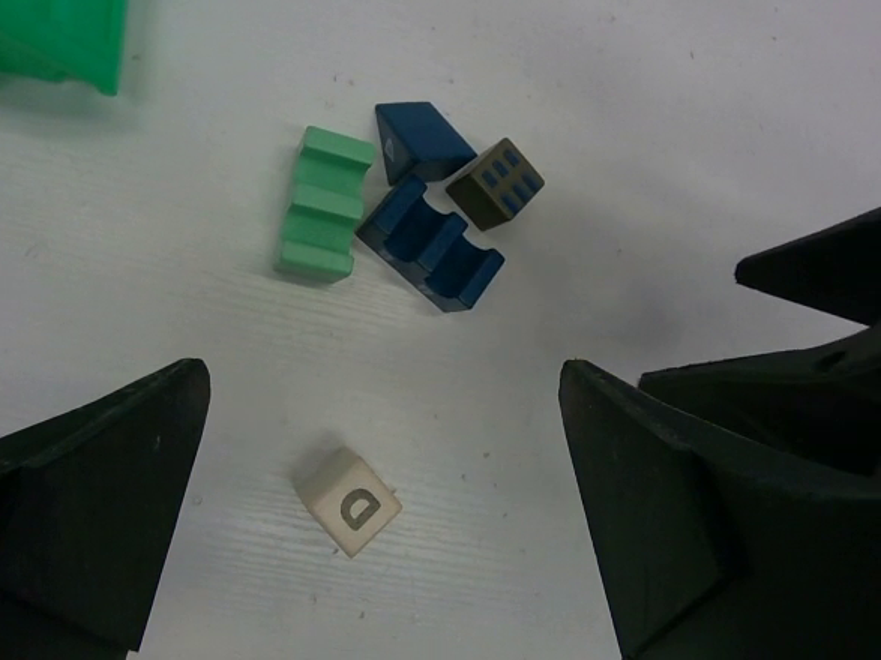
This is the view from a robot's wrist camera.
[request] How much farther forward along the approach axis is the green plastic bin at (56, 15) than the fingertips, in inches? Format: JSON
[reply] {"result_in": 5.1}
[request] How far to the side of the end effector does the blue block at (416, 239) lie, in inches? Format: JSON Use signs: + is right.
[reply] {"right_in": 0.5}
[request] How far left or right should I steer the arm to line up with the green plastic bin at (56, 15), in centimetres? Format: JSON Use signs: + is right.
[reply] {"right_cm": -11.4}
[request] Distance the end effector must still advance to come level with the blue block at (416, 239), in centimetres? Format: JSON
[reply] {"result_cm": 11.9}
